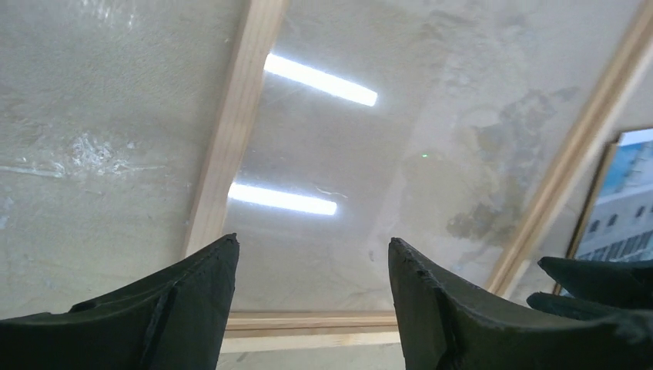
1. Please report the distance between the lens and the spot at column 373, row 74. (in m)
0.216 m or so.
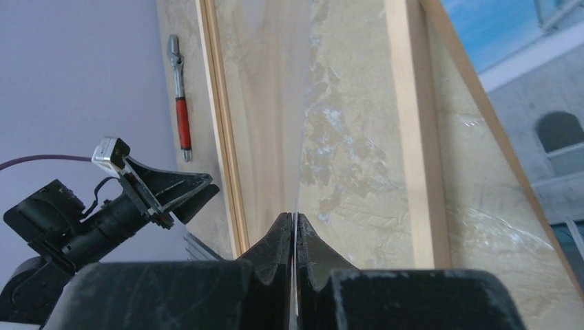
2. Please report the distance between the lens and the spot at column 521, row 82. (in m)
0.148 m or so.
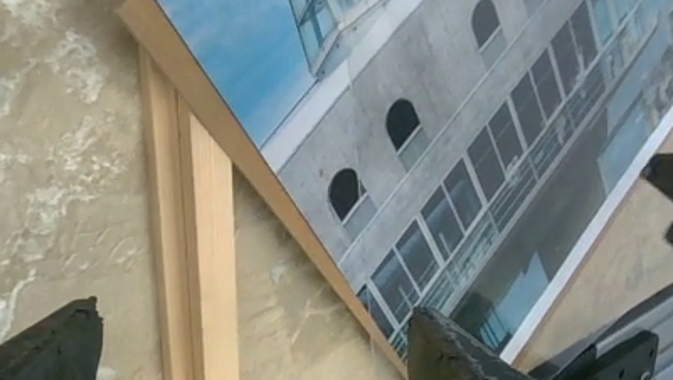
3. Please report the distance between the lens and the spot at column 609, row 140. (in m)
0.416 m or so.
